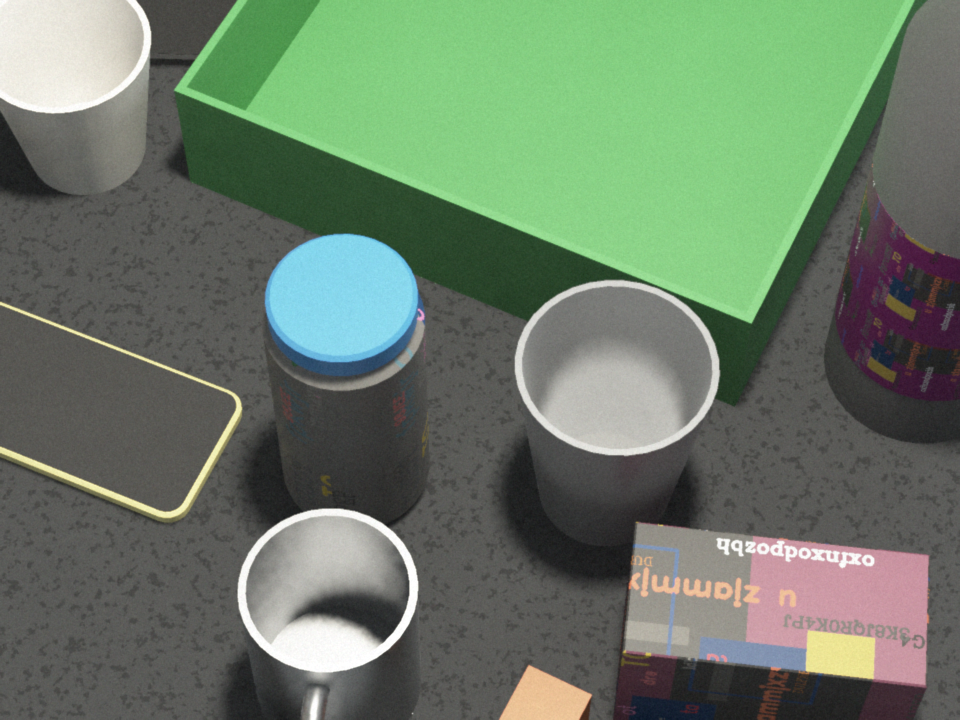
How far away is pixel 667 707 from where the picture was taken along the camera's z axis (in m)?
0.981

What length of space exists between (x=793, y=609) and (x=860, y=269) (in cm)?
16.0

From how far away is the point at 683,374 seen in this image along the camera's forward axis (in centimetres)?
100.6

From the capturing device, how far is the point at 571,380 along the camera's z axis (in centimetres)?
103.4

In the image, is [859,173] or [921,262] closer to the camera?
[921,262]

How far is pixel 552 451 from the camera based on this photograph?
96.8cm

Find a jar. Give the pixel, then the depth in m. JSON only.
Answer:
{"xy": [348, 376], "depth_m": 0.934}

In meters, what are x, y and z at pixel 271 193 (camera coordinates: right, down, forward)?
(-0.104, -0.083, 1.124)

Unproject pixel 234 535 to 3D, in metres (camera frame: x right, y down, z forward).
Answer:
(-0.114, 0.081, 1.048)

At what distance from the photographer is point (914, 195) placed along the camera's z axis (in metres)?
0.928

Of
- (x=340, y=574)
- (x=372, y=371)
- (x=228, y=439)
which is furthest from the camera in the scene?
(x=228, y=439)

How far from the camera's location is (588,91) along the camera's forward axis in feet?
3.871

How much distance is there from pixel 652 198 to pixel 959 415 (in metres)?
0.195

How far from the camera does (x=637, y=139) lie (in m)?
1.164

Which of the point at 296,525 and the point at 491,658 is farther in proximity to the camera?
the point at 491,658

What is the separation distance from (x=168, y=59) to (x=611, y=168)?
240 mm

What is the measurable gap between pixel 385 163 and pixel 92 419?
0.672ft

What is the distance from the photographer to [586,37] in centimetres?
119.8
